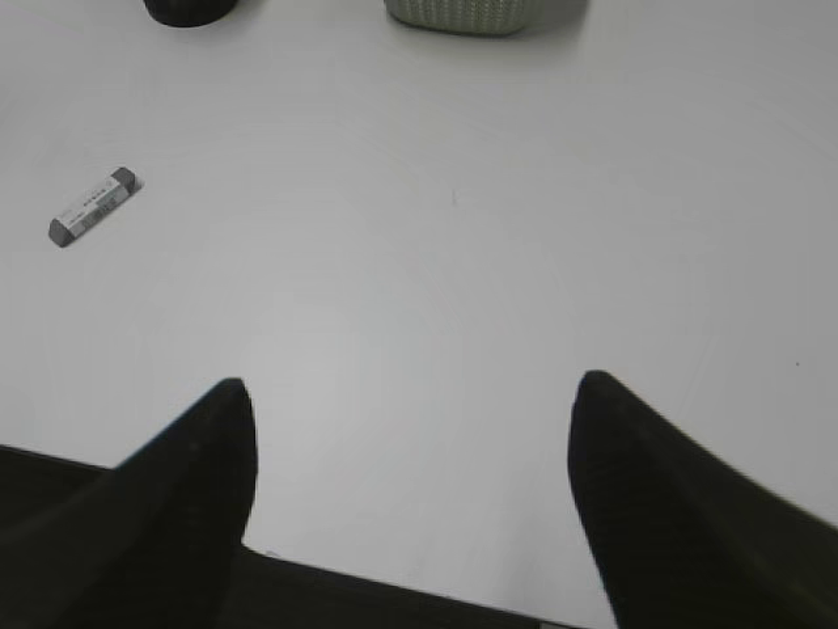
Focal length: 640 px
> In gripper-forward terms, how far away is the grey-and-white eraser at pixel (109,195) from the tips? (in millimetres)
311 millimetres
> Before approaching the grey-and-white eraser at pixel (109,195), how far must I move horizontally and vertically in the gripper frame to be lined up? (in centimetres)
left 19.1 centimetres, down 4.4 centimetres
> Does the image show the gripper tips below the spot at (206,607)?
no
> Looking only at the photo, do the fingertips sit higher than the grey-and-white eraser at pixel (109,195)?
no
